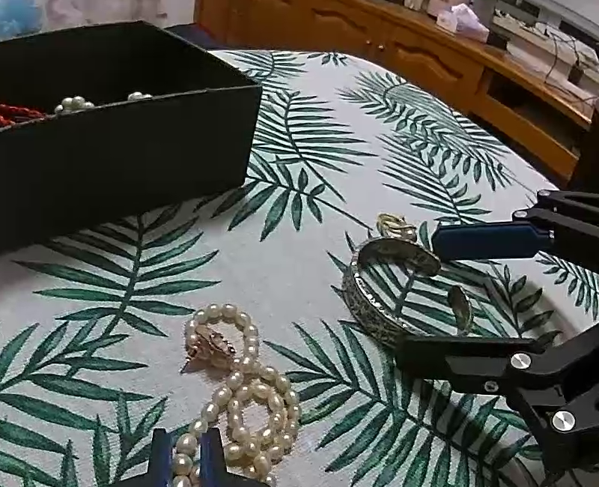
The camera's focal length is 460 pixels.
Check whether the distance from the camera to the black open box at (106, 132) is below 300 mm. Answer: yep
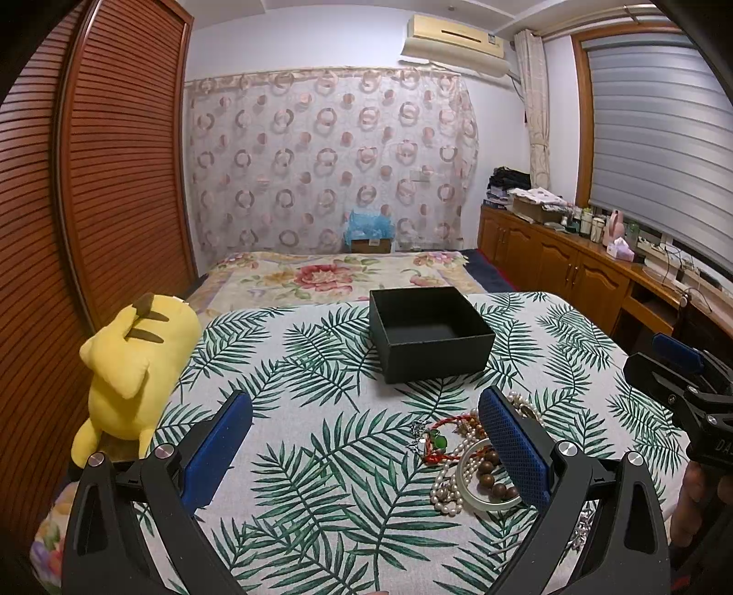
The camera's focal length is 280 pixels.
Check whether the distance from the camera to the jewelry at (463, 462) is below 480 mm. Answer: yep
